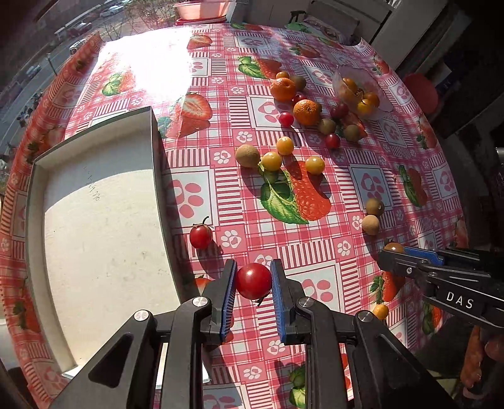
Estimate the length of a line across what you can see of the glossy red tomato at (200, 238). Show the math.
Real span ≈ 2.3 cm
Opposite edges: (198, 224), (202, 249)
Span in the image = √((202 - 198)² + (249 - 224)²) = 25 px
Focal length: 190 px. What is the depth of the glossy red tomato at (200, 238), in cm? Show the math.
Distance = focal length · real span / span in the image = 190 · 2.3 / 25 = 17.5 cm
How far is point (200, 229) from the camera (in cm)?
17.2
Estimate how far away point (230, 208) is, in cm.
20.0
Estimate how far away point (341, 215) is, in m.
0.220
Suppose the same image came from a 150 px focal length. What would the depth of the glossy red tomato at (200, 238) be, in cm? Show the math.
Distance = focal length · real span / span in the image = 150 · 2.3 / 25 = 13.8 cm
